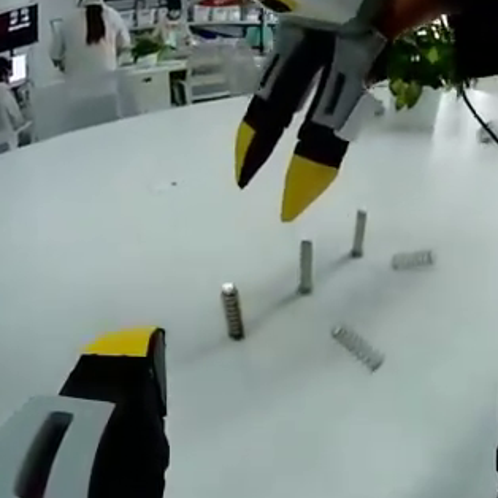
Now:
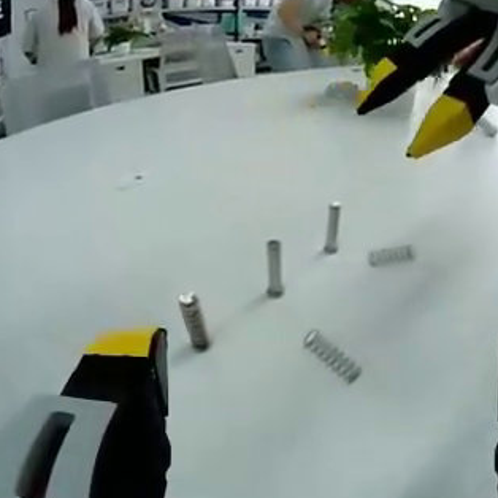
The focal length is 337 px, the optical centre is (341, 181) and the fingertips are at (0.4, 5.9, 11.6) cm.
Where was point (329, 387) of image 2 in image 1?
[354, 377]
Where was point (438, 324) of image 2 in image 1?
[455, 322]
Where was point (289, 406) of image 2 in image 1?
[316, 392]
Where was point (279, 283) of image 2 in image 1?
[310, 281]
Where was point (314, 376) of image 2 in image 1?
[340, 367]
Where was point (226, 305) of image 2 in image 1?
[260, 300]
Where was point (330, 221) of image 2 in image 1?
[357, 226]
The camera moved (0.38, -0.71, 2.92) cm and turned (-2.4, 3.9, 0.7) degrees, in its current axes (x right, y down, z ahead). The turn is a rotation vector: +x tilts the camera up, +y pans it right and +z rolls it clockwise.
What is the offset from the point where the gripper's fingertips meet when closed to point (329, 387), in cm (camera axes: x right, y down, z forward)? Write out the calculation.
Same point in image 1: (354, 377)
Lens distortion: too large to triangulate
Depth by eye ≈ 21.5 cm
Right of the camera ≈ -0.9 cm
Down from the camera ≈ 15.2 cm
From the fingertips = (right, down, depth) − fingertips = (-0.9, 15.2, 21.5) − (0.4, 5.9, 11.6) = (-1.3, 9.3, 9.9) cm
Between the fingers? no
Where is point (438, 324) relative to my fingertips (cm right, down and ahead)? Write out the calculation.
Same point in image 1: (455, 322)
Lens distortion: noticeable, but triangulation still works here
Without the rotation = (455, 322) rotated by (2.4, -3.9, -0.7) degrees = (430, 302)
Disparity in y = 302 − 324 = -22 px
Pixels from centre = 302 − 181 = 121 px
Depth = (focal length × move down − pixels from centre × move ahead) ÷ disparity = (337 × (-0.71) − 121 × 2.92) ÷ (-22) = (-239.27 − 353.32) ÷ (-22) = -592.59 ÷ (-22) = 26.9 cm
Right of the camera ≈ 8.5 cm
Down from the camera ≈ 12.6 cm
From the fingertips = (right, down, depth) − fingertips = (8.5, 12.6, 26.9) − (0.4, 5.9, 11.6) = (8.1, 6.7, 15.3) cm
Between the fingers? no
